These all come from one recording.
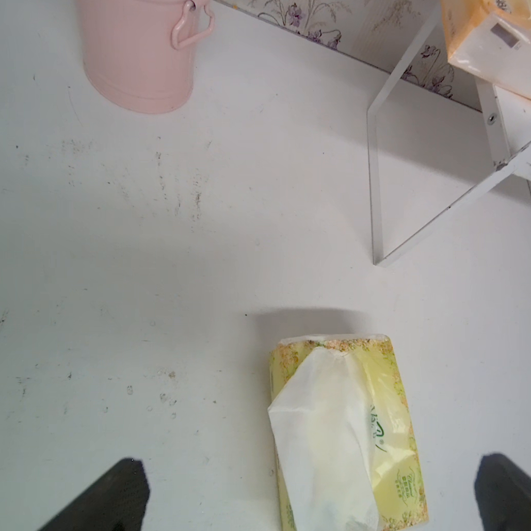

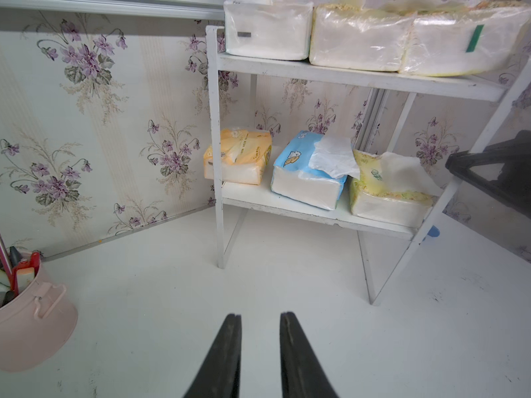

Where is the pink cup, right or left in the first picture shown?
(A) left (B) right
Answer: (A)
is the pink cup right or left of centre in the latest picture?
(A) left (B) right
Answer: (A)
